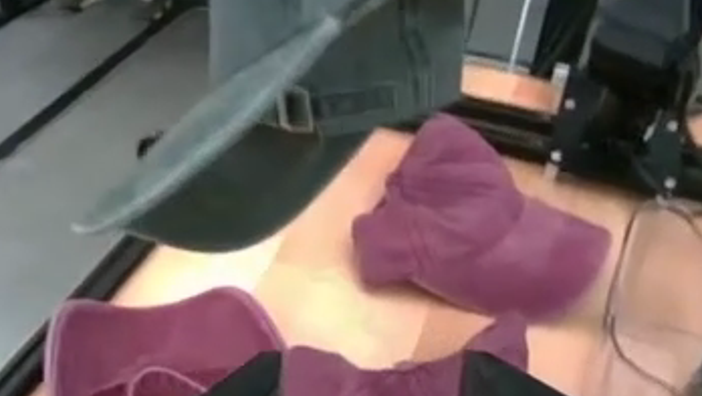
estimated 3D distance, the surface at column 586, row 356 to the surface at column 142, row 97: 84.1 in
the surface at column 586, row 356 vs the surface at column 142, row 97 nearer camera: the surface at column 586, row 356
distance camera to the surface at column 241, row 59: 8.9 in
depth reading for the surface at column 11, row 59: 98.5 in
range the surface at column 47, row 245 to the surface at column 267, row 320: 59.1 in
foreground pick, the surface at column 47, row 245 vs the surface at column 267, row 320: the surface at column 267, row 320
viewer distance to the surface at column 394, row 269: 20.9 in
